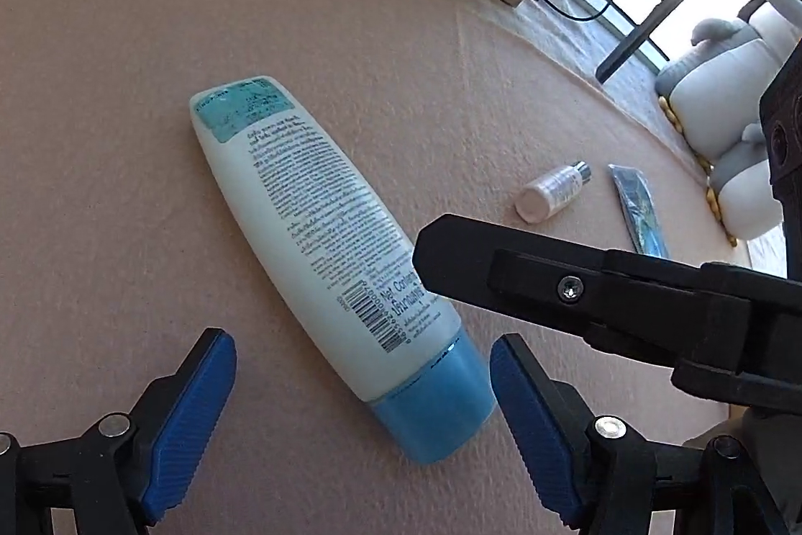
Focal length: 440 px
Which is safer from a crop that removes the bottom part of the photo, the tube at column 323, row 244 or the pink worktop at column 3, row 86?
1: the pink worktop
2: the tube
1
If a line-scan sensor read this frame column by column starting from the left edge, which would it capture first, the tube at column 323, row 244 or the pink worktop at column 3, row 86?
1: the tube
2: the pink worktop
2
Turn this picture through a half turn: is the pink worktop at column 3, row 86 then on the left or right of it?
1: left
2: right
2
